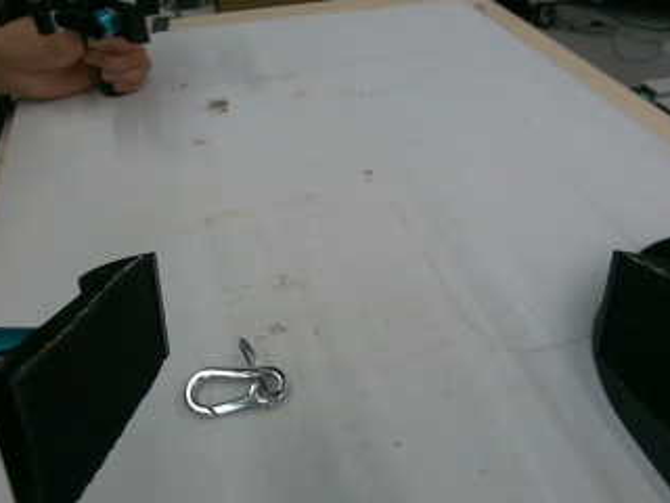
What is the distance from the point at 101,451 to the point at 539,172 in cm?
34.0

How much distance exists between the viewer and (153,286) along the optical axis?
8.9cm

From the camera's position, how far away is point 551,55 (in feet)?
1.702

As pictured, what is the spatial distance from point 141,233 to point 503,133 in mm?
288

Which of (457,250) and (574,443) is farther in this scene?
(457,250)

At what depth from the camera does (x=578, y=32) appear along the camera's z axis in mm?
2156

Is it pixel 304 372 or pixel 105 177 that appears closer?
pixel 304 372

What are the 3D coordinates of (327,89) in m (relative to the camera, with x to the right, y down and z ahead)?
(-0.007, -0.150, 0.420)

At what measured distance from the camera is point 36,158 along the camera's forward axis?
0.344 meters

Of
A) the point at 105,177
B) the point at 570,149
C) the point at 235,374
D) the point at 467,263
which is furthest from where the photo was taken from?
the point at 570,149

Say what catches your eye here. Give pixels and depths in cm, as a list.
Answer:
- little metal clip [235,386]: 22.1 cm

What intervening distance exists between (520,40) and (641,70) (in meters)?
1.863

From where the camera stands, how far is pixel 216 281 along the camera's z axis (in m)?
0.264

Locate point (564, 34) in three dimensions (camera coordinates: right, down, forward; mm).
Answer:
(1082, -1024, 2142)

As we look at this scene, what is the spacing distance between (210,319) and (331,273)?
0.074 m

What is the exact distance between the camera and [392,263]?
27.6 cm

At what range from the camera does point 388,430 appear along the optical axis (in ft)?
0.679

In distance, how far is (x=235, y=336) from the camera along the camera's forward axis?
0.787ft
